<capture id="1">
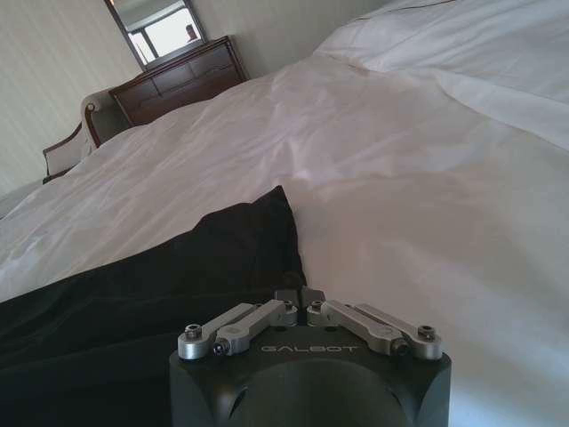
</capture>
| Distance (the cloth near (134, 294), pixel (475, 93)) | 17.0 inches. |
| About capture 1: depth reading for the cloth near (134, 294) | 13.8 inches. |
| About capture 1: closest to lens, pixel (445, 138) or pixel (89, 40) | Pixel (445, 138). |
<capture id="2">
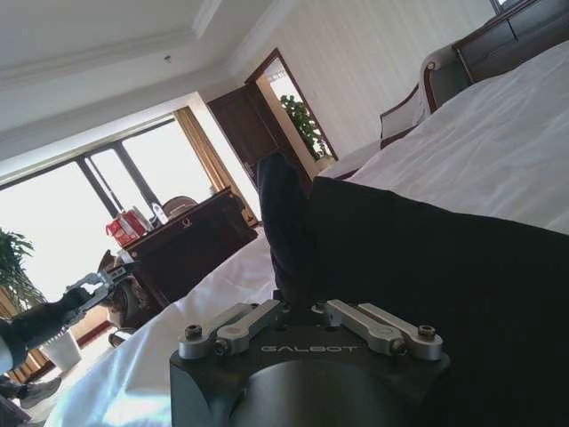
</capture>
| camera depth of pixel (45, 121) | 152.0 inches. |
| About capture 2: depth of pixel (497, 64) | 102.3 inches. |
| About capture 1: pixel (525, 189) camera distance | 10.2 inches. |
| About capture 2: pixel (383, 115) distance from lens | 152.3 inches. |
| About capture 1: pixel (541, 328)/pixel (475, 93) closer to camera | Pixel (541, 328). |
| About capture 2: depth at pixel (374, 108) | 157.1 inches. |
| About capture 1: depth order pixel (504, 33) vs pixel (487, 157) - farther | Pixel (504, 33). |
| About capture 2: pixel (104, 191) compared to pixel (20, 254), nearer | Pixel (20, 254). |
